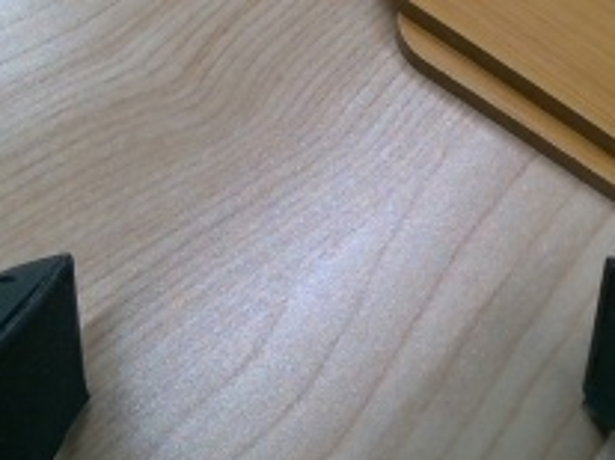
Depth reading at pixel (310,200), in mm? A rough figure will do.
The depth is 115 mm.
Judging by depth only, is pixel (185,408) nearer to the viewer than pixel (233,117)?
Yes.
Is pixel (69,93) or pixel (90,390) the nearer one?
Pixel (90,390).
Can you measure pixel (185,408) to pixel (90,390), in mm? A rough figure will do.
15 mm or so.
What's the camera's distance to pixel (512,324), in mm? A rough figure will do.
The camera is 107 mm from pixel (512,324).
